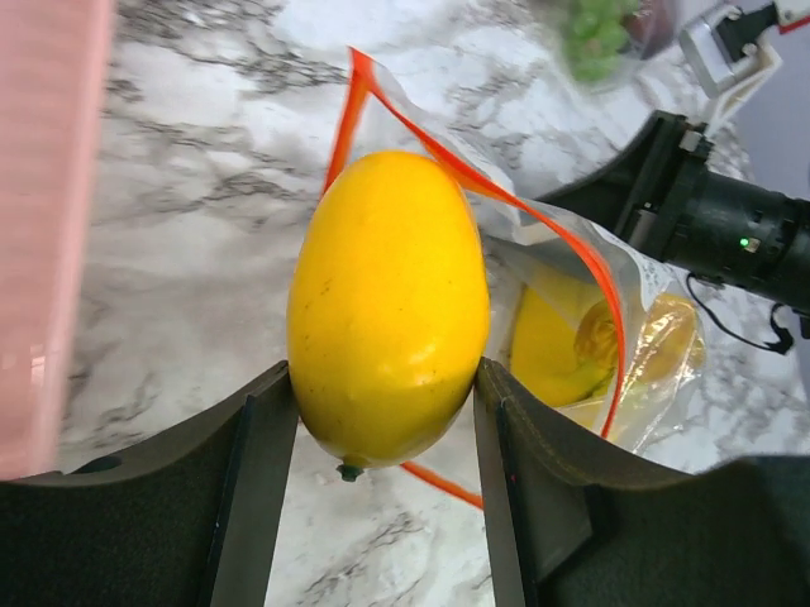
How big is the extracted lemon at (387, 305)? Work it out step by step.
True span ≈ 8.8 cm
Opposite edges: (387, 151), (387, 465)
Apparent span = 465 − 151 = 314 px
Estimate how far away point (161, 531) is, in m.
0.063
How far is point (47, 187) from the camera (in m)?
0.208
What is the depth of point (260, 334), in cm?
24.9
